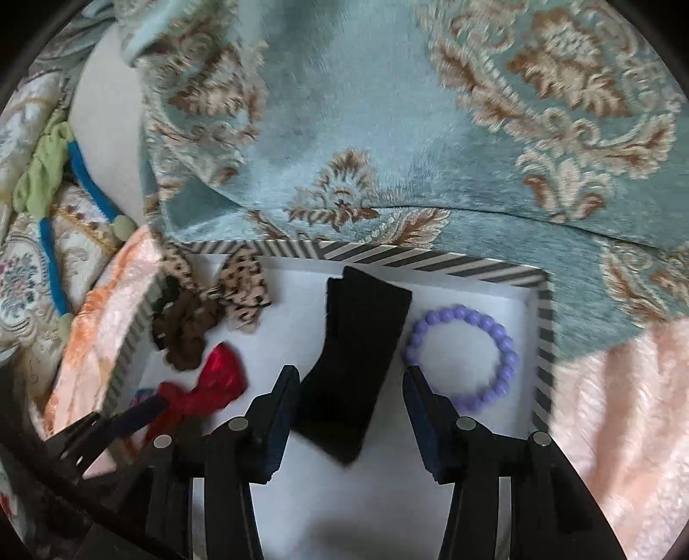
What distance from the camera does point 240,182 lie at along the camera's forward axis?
0.238 m

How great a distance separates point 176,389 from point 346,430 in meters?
0.144

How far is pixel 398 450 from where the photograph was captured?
129 mm

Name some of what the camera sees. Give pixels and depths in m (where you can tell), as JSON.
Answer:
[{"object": "purple bead bracelet", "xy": [465, 358]}, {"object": "striped-rim white box", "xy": [544, 328], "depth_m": 0.113}, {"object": "blue band", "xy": [90, 185]}]

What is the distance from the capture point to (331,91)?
147 millimetres

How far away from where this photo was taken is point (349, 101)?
0.150 metres

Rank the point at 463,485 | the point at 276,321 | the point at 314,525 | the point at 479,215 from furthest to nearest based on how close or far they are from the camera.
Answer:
the point at 276,321
the point at 479,215
the point at 314,525
the point at 463,485

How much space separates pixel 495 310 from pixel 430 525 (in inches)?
5.26

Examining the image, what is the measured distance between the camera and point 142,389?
194 millimetres

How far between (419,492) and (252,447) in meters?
0.099

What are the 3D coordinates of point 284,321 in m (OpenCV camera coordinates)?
(-0.046, 0.011, 0.191)

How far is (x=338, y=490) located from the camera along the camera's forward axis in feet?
0.412

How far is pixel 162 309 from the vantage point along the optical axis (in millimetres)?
192

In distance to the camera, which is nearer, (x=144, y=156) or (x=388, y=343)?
(x=388, y=343)

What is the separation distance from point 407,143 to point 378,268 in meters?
0.091

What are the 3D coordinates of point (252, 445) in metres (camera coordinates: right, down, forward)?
(-0.029, 0.043, 0.070)

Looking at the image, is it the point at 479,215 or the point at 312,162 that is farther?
the point at 312,162

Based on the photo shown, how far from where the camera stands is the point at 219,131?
20.3 cm
